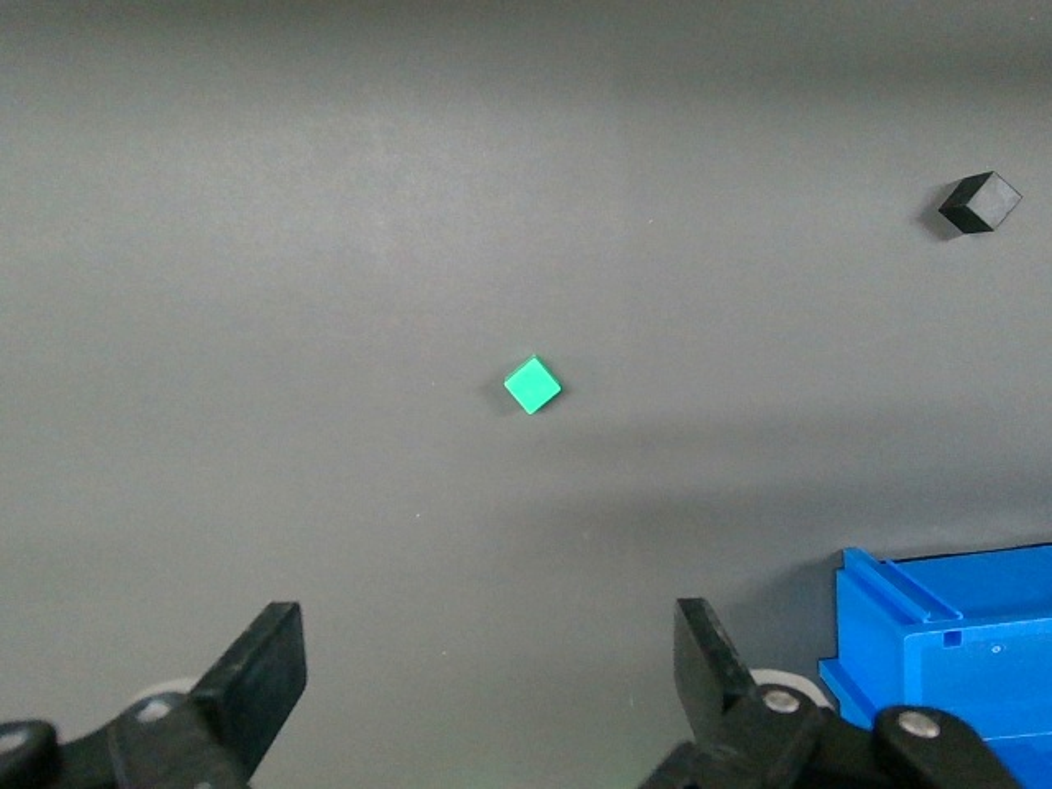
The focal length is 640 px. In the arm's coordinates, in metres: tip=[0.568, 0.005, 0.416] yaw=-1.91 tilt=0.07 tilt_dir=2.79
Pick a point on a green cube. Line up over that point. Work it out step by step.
Green cube: pixel (531, 385)
Going straight down, the gripper lands at: (519, 403)
Error right in the image ≈ 0.011 m
Error up in the image ≈ 0.017 m
Image right, in the arm's axes = (cos(yaw), sin(yaw)) = (cos(-1.91), sin(-1.91)) = (-0.333, -0.943)
Image up, in the arm's axes = (-sin(yaw), cos(yaw)) = (0.943, -0.333)
Move = error right * image right + error up * image up = 0.011 * (-0.333, -0.943) + 0.017 * (0.943, -0.333) = (0.012, -0.016) m
Target = tip + move = (0.568, 0.005) + (0.012, -0.016) = (0.580, -0.011) m
Distance to move = sqrt(0.012^2 + (-0.016)^2) = 0.02000 m
Lined up already (within 0.02 m)? 0.02000 >= 0.02, so no
